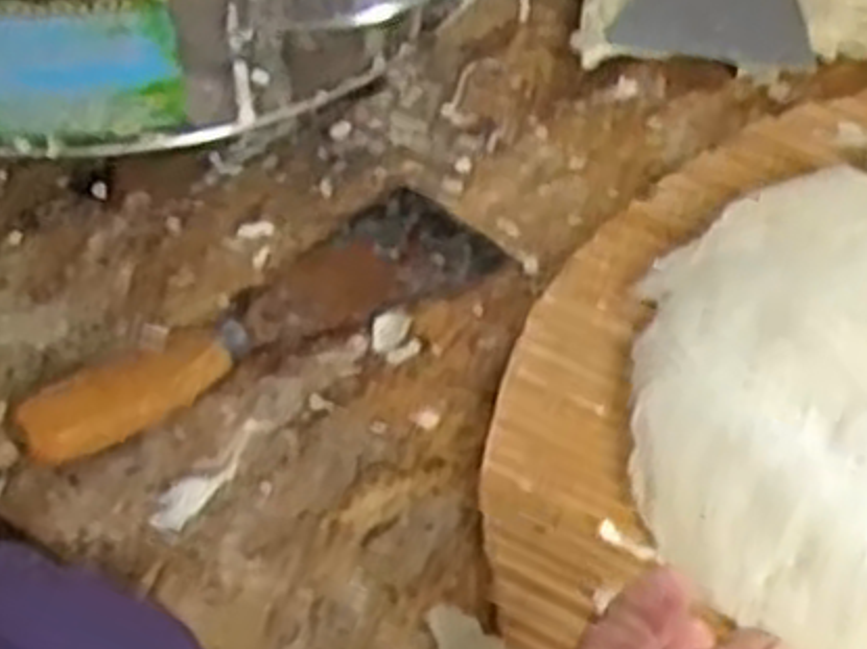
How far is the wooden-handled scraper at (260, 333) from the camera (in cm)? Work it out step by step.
Edge pixels: (8, 431), (466, 222)
Real size ~ 19.6 cm
Apparent size = sqrt((466 - 8)**2 + (431 - 222)**2) = 503 px
Focal length ~ 1560 px
Depth = focal length * real size / apparent size = 1560 * 19.6 / 503 = 60.8 cm
